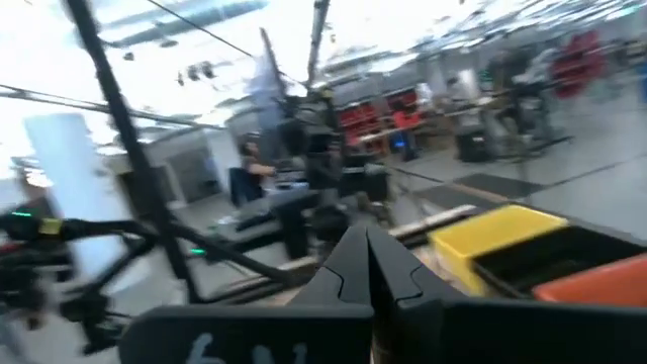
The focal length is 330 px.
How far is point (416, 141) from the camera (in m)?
4.64
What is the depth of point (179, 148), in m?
4.09
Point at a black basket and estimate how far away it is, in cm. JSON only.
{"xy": [564, 252], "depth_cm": 46.3}
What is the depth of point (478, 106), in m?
4.40
